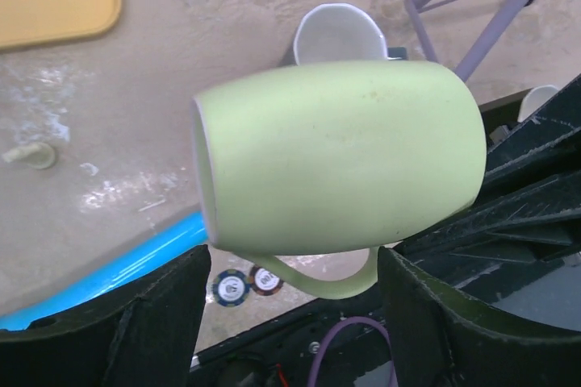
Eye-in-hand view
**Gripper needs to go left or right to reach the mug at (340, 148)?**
right

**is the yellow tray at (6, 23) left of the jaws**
Yes

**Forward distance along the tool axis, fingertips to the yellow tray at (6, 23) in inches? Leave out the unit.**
9.2

